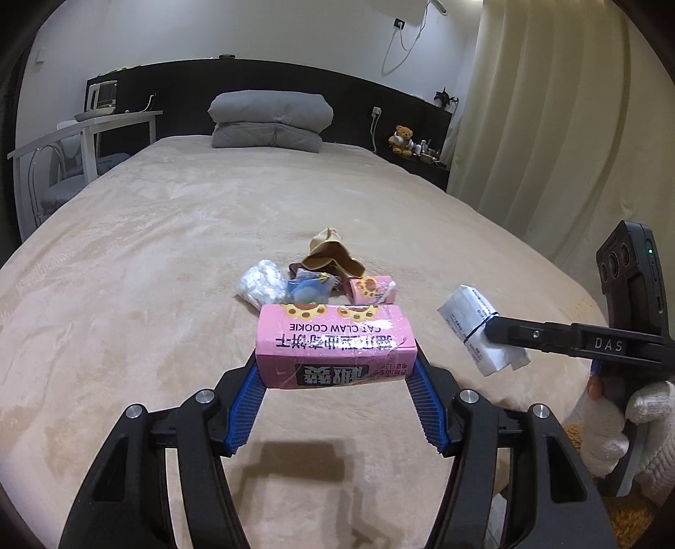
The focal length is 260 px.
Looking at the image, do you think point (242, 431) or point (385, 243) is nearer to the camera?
point (242, 431)

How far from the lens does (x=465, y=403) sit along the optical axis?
70 millimetres

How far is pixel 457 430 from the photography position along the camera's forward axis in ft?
0.205

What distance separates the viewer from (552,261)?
1044 mm

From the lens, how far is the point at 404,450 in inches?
6.99

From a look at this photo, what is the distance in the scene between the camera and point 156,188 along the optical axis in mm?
520

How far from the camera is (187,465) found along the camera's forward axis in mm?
44

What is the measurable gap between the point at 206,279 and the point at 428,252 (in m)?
0.385

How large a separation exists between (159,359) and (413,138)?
7.751ft

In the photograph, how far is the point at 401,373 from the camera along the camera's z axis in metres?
0.101

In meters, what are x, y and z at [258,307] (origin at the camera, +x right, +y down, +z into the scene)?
(-0.087, 0.027, 0.271)

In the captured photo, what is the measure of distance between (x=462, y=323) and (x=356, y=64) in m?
2.136

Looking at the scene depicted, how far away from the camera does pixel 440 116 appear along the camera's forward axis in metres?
1.920

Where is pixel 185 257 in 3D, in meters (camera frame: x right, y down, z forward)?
(-0.210, -0.033, 0.311)

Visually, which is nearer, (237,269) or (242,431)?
(242,431)

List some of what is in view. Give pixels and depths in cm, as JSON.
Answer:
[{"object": "blue wrapper", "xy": [310, 287], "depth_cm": 27.6}, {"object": "beige bed", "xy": [169, 262], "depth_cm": 29.5}]

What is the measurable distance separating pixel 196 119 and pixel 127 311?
1751mm

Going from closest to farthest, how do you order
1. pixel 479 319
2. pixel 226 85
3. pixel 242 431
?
pixel 242 431, pixel 479 319, pixel 226 85
